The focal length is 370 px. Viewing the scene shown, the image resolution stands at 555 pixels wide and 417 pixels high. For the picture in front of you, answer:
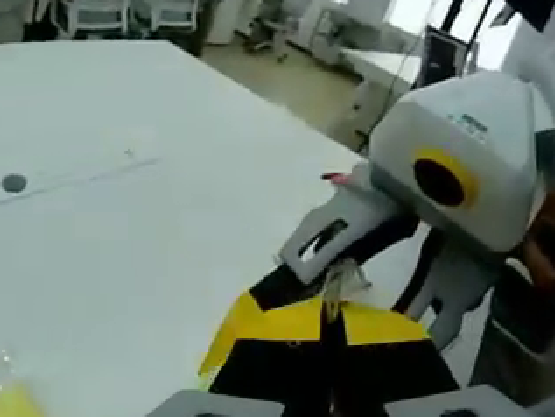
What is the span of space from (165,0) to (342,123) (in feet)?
6.273

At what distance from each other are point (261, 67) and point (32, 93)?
361.6cm

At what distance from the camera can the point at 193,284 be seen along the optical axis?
0.427m

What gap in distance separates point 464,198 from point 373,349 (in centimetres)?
6.6

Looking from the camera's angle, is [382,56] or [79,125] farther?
[382,56]

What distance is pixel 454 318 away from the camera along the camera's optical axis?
5.65 inches

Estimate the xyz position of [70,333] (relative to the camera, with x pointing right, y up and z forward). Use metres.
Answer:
(-0.207, -0.135, 0.316)

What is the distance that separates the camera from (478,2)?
363.8 centimetres

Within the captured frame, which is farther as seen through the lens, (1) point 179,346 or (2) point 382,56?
(2) point 382,56

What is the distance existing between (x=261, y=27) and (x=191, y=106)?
4.135 metres

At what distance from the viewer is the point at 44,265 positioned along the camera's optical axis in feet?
1.187

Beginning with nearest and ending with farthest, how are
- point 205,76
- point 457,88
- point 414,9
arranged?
point 457,88, point 205,76, point 414,9

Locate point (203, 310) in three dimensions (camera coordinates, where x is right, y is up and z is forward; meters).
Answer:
(-0.083, -0.117, 0.402)

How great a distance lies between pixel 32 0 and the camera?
242.8 cm

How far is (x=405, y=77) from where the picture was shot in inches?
79.52

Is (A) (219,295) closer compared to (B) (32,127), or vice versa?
(A) (219,295)

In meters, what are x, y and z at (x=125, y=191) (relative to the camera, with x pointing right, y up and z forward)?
(-0.223, 0.015, 0.512)

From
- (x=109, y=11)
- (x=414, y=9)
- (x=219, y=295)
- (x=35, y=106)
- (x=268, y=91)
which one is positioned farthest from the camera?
(x=414, y=9)

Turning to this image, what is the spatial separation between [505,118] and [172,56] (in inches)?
42.98

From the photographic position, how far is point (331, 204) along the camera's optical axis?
174mm

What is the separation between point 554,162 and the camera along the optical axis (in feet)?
0.348

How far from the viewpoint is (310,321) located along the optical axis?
0.315ft

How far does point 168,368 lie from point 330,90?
4.047 metres
